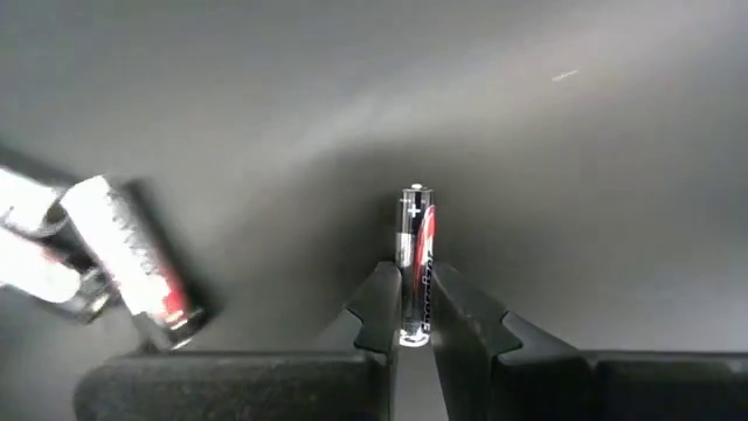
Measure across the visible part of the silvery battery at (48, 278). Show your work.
Physical size ~ 1.4 cm
Edges: (39, 298), (61, 250)
Apparent size = sqrt((61 - 39)**2 + (298 - 250)**2) = 53 px
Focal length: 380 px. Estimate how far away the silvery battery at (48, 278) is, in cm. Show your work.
Depth = focal length * physical size / apparent size = 380 * 1.4 / 53 = 10.0 cm
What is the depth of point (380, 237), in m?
0.123
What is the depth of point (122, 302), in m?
0.120
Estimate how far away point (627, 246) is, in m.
0.127
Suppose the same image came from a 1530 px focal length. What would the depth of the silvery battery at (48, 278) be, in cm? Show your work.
Depth = focal length * physical size / apparent size = 1530 * 1.4 / 53 = 40.4 cm
